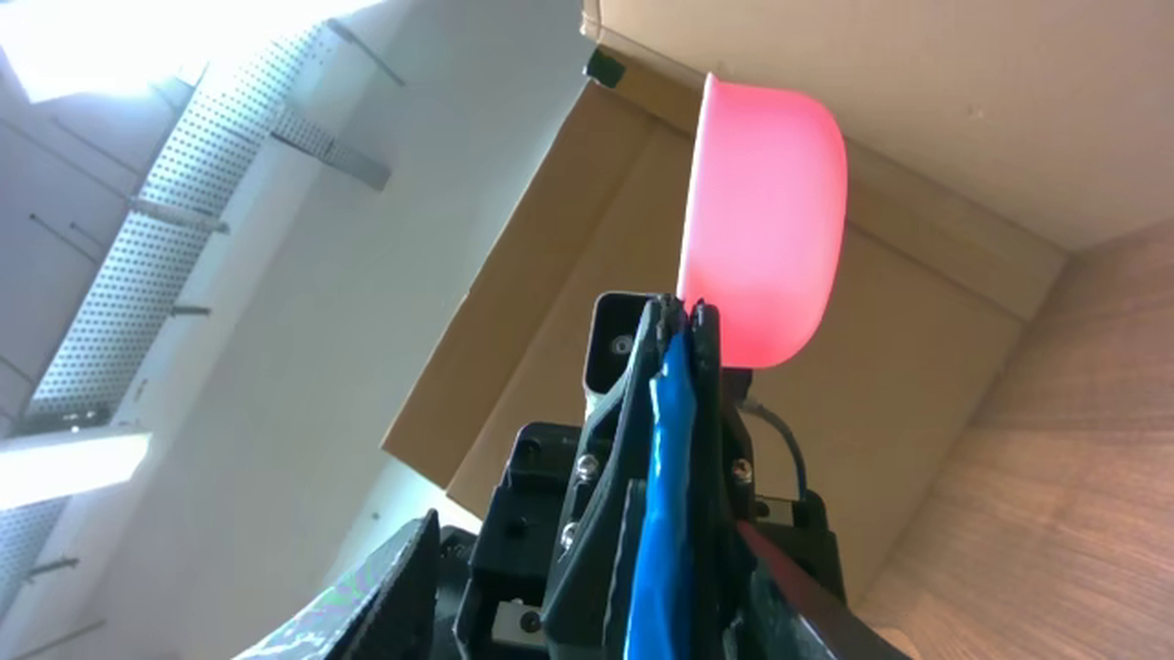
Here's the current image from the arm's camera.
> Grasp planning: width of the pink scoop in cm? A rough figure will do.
3 cm
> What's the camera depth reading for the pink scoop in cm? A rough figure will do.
13 cm
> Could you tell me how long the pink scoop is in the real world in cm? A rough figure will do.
6 cm
